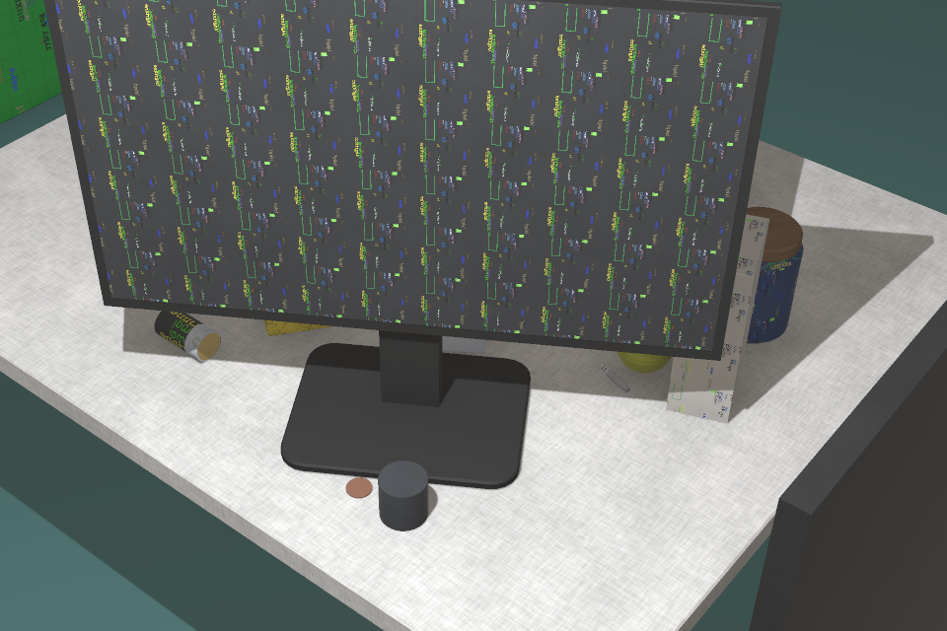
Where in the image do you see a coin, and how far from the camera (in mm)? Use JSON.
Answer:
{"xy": [359, 487], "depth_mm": 1280}

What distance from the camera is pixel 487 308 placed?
4.100ft

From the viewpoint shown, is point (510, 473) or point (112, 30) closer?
point (112, 30)

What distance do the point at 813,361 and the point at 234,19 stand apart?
675 millimetres

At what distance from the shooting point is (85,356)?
4.626 feet

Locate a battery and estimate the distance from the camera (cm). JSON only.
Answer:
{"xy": [188, 334], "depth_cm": 139.2}

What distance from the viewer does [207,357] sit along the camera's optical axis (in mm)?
1405

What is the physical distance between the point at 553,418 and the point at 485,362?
0.094 m

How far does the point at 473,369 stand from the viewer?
1390mm

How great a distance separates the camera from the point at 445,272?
4.034 feet

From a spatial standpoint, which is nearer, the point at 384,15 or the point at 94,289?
the point at 384,15

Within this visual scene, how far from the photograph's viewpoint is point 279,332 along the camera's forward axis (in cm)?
143.5

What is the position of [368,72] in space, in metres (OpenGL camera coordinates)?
(-0.082, 0.189, -1.110)

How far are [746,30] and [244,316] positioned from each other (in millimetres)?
519

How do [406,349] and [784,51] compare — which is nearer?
[406,349]

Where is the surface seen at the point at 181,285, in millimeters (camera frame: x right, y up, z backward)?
(-261, 27, -1275)

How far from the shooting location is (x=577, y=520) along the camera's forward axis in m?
1.257

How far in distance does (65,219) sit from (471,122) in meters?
0.641

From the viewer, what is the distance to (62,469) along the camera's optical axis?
2.147 meters
